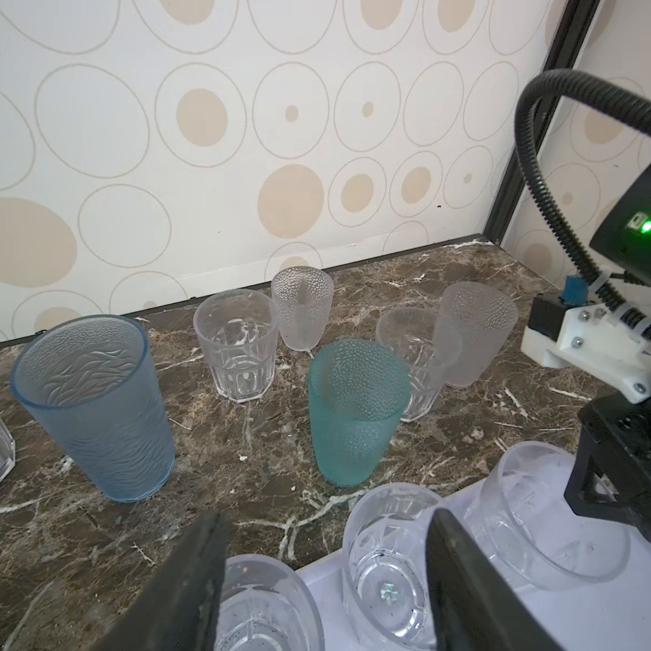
### After the wrist spins the camera 180 degrees about its viewing axis, where does the frosted tumbler at pixel (83, 381) appear, left or right?
A: right
B: left
A

### If the image is turned a quarter turn clockwise, does the teal tumbler at pixel (358, 376) end up lower or higher than the frosted tumbler at pixel (83, 381)?
A: higher
B: lower
B

